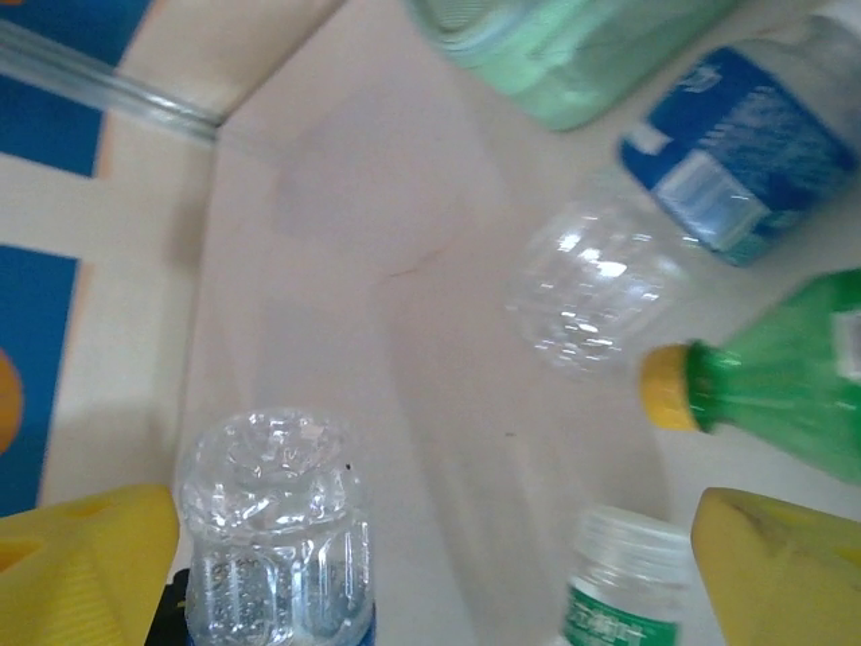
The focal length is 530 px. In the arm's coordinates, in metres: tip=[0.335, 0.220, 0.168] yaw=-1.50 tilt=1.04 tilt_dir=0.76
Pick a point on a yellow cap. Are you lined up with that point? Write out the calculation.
Yellow cap: at (662, 376)
Spot straight below the gripper: (738, 488)
Offset right in the image ~ -0.004 m
Offset up in the image ~ 0.037 m
Image right, in the arm's axes = (cos(yaw), sin(yaw)) = (cos(-1.50), sin(-1.50)) = (0.071, -0.997)
Image up, in the arm's axes = (-sin(yaw), cos(yaw)) = (0.997, 0.071)
Move = offset right * image right + offset up * image up = -0.004 * (0.071, -0.997) + 0.037 * (0.997, 0.071) = (0.037, 0.007) m
New position = tip + move = (0.335, 0.220) + (0.037, 0.007) = (0.372, 0.227) m
Length of the move = sqrt(0.037**2 + 0.007**2) = 0.038 m
Lined up (within 0.02 m)? 0.038 >= 0.02, so no
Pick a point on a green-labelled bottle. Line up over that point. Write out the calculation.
Green-labelled bottle: at (782, 382)
Spot straight below the gripper: (738, 488)
Offset right in the image ~ 0.032 m
Offset up in the image ~ 0.030 m
Image right, in the arm's axes = (cos(yaw), sin(yaw)) = (cos(-1.50), sin(-1.50)) = (0.071, -0.997)
Image up, in the arm's axes = (-sin(yaw), cos(yaw)) = (0.997, 0.071)
Move = offset right * image right + offset up * image up = 0.032 * (0.071, -0.997) + 0.030 * (0.997, 0.071) = (0.032, -0.030) m
New position = tip + move = (0.335, 0.220) + (0.032, -0.030) = (0.367, 0.190) m
Length of the move = sqrt(0.032**2 + (-0.030)**2) = 0.044 m
Lined up to begin with (within 0.02 m)? 0.044 >= 0.02, so no
